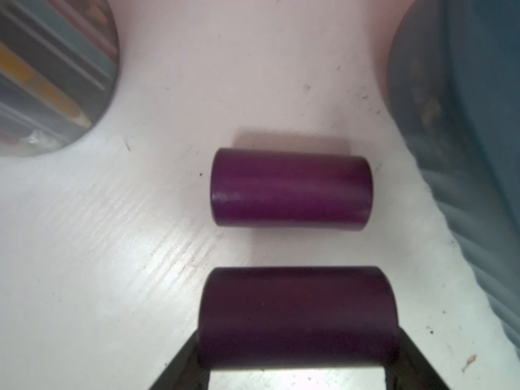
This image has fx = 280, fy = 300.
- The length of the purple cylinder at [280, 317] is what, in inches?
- Roughly 2.4 inches
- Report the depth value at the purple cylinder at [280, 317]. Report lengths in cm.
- Roughly 8.2 centimeters
